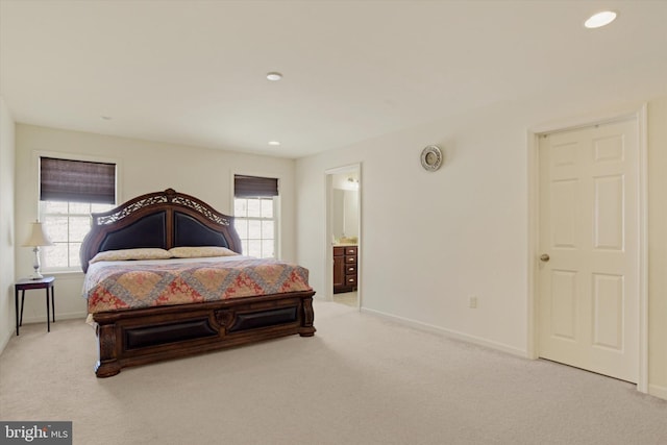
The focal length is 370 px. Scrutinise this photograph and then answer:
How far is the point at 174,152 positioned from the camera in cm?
554

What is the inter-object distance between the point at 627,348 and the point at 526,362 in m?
0.74

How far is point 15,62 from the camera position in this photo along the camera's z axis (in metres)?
2.78

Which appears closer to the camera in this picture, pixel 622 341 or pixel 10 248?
pixel 622 341

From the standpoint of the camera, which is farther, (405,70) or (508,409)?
(405,70)

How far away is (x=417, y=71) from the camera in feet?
9.67

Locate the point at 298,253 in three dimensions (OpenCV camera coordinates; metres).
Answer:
(-0.62, 0.56, 6.63)

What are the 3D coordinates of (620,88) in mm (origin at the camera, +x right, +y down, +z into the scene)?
(2193, -1027, 2842)

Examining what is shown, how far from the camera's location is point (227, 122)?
438cm

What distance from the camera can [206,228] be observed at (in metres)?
5.59

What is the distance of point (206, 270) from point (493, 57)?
3.01 m

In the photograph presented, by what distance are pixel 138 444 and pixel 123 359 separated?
4.04 feet

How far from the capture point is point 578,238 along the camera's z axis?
3.13 metres

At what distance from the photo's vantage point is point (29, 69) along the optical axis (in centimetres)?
291

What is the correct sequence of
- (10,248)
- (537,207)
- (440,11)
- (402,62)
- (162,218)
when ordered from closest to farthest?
(440,11)
(402,62)
(537,207)
(10,248)
(162,218)

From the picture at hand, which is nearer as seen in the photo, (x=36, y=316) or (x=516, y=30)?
(x=516, y=30)

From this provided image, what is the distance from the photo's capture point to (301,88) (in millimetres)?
3291

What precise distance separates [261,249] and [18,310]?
10.8 ft

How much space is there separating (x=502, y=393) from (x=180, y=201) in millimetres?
4682

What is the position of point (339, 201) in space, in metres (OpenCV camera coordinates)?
(0.11, -0.41, 7.26)

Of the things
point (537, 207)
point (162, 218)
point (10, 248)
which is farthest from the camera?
point (162, 218)

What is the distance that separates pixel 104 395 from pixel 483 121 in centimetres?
399

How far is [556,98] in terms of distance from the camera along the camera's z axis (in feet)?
10.5
